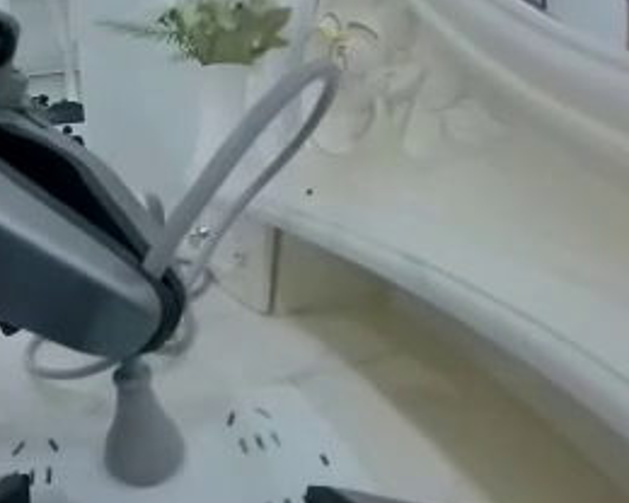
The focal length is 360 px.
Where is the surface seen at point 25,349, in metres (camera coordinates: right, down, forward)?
(-0.181, 0.061, 0.177)

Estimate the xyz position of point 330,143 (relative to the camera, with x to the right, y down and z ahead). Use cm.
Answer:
(1.7, -10.1, 35.8)

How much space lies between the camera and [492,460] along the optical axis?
17.2cm

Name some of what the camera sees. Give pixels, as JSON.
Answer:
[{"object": "grey plug", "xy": [143, 441]}]

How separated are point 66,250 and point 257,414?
0.102m

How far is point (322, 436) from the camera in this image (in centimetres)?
13.8

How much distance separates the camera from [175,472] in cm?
10.7

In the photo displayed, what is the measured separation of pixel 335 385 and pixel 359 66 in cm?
24.1

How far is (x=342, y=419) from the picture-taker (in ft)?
0.613

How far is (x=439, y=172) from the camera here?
268mm

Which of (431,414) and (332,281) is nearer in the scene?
(431,414)

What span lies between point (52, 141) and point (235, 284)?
193mm

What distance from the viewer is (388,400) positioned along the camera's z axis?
0.675ft

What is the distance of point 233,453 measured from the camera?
4.78 inches

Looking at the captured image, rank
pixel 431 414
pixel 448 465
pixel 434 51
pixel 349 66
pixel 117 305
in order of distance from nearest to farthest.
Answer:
pixel 117 305 → pixel 448 465 → pixel 431 414 → pixel 434 51 → pixel 349 66

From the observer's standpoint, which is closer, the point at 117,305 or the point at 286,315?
the point at 117,305

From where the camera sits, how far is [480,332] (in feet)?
0.399
